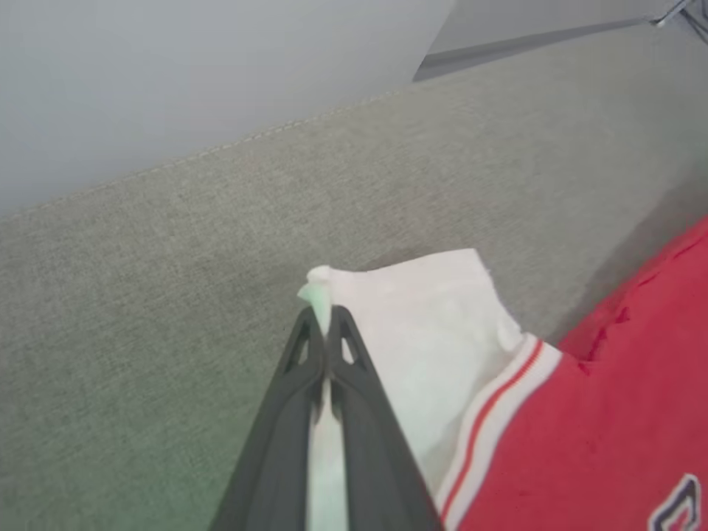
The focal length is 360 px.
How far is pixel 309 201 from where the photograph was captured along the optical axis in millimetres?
187

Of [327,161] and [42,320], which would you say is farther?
[327,161]

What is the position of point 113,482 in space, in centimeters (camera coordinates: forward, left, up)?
(11.9, 8.3, -7.5)

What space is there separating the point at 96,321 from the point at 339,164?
137 millimetres

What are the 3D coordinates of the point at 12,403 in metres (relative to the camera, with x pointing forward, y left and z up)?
(0.119, 0.122, -0.050)

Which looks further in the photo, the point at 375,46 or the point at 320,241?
the point at 375,46

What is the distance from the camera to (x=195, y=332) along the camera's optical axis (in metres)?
0.146

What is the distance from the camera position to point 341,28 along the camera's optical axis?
1.049 ft

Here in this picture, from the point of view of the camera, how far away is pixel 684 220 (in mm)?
288

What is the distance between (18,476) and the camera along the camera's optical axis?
0.366ft

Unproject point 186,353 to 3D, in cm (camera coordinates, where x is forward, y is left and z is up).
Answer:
(14.2, 6.7, -3.5)

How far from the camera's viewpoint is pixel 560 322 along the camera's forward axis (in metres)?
0.204

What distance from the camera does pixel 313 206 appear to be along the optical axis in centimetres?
18.6

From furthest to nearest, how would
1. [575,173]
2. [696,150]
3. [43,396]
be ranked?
[696,150]
[575,173]
[43,396]

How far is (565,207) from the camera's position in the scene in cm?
24.5

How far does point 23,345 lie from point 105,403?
0.039m

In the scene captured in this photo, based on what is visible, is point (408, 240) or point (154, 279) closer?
point (154, 279)

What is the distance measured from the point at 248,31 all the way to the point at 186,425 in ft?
0.942

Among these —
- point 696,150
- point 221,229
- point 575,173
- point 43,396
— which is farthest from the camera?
point 696,150

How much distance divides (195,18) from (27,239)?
202 millimetres

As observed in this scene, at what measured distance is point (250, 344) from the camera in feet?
0.493

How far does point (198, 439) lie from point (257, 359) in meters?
0.035

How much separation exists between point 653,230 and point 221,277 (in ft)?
0.977
